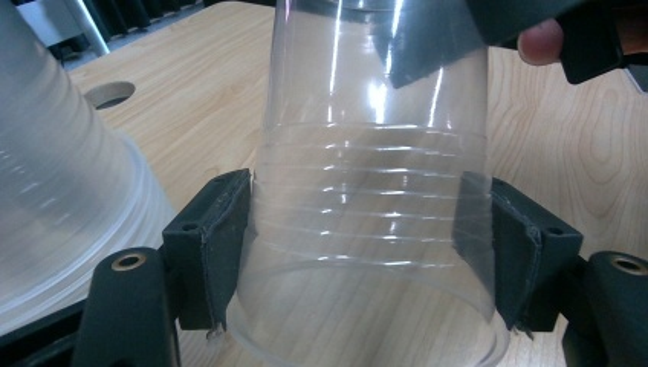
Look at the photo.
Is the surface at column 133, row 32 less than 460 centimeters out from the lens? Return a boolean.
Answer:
true
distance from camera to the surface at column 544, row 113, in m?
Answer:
~0.255 meters
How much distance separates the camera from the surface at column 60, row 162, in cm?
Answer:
~7.3 centimeters
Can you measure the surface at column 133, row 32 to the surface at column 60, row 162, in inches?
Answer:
~92.9 inches
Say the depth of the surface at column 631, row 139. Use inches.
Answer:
~9.0 inches
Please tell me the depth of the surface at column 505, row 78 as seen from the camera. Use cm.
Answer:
~29.4 centimeters
